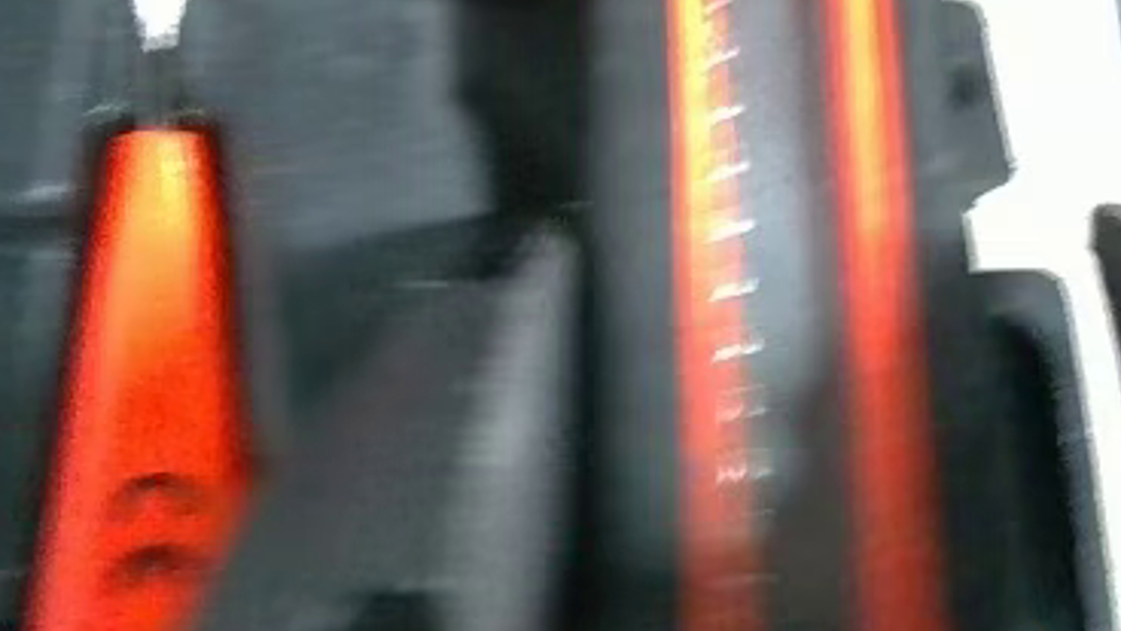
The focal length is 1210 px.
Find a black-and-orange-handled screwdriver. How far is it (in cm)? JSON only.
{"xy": [153, 467], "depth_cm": 8.6}
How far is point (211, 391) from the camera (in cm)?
8.9
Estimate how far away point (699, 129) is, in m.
0.100
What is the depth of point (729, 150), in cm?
10.1
